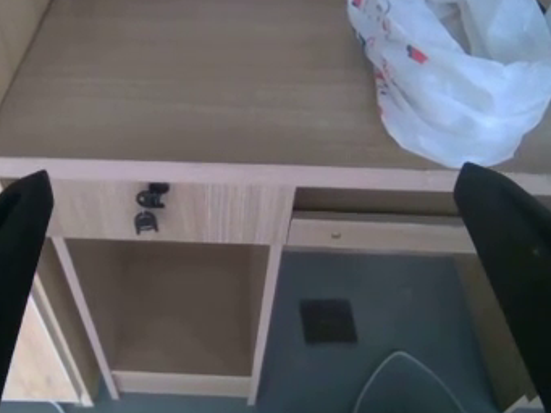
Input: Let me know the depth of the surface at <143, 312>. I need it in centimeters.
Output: 99.7cm
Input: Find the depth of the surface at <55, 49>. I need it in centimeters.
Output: 60.2cm
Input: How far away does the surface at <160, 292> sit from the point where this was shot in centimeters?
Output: 102.7cm
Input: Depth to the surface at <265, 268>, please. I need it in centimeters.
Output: 69.9cm
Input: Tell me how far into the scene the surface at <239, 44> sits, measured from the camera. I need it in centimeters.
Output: 64.3cm
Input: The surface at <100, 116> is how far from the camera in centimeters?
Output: 53.4cm
